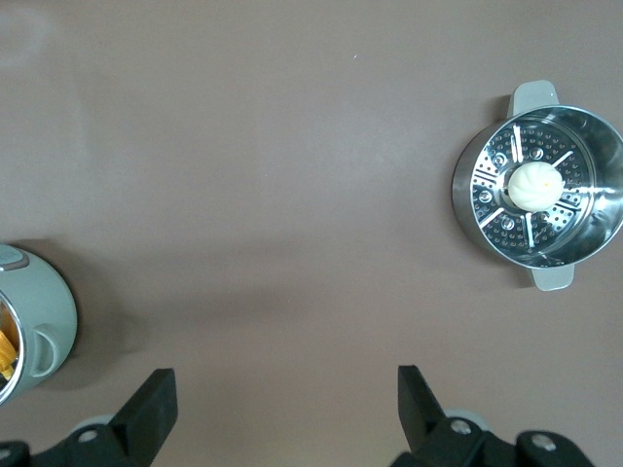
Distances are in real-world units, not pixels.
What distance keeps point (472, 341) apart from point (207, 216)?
498 mm

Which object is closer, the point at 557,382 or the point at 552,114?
the point at 552,114

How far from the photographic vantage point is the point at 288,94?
598 millimetres

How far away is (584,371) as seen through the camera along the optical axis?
64.9 cm

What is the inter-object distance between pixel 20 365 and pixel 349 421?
517 millimetres

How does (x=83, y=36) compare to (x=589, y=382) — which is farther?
(x=589, y=382)

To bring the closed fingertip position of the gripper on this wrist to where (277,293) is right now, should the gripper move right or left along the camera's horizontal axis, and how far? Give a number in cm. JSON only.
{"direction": "left", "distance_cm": 5.0}

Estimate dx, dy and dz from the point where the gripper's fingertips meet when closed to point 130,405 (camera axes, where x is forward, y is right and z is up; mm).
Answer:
(-44, -48, 5)

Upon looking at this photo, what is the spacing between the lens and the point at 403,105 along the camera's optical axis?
0.598 m

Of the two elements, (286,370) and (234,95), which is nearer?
(234,95)

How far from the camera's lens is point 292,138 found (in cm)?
60.7

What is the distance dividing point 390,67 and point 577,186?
14.12 inches

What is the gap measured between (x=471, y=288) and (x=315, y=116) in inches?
15.19

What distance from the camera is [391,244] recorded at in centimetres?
62.6

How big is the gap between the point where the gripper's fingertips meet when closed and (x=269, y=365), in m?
0.523

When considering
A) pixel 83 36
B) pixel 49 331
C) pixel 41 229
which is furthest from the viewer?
pixel 41 229

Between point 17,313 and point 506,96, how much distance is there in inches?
31.04

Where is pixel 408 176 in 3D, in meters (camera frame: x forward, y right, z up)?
(0.612, 0.153, 0.095)

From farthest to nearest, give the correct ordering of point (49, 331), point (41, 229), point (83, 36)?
point (41, 229), point (83, 36), point (49, 331)

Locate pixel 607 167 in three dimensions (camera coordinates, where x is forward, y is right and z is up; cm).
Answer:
(57.8, 45.5, 10.4)

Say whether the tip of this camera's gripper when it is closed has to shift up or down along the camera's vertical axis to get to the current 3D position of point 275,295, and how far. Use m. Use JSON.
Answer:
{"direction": "down", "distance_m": 0.042}

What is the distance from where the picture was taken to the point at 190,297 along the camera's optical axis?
2.106ft

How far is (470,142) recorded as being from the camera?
59.9 centimetres

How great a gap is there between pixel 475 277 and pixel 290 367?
351 millimetres

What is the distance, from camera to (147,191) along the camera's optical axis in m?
0.620

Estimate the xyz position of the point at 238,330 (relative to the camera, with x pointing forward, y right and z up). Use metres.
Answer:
(0.648, -0.131, -0.164)

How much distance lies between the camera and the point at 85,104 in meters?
0.604
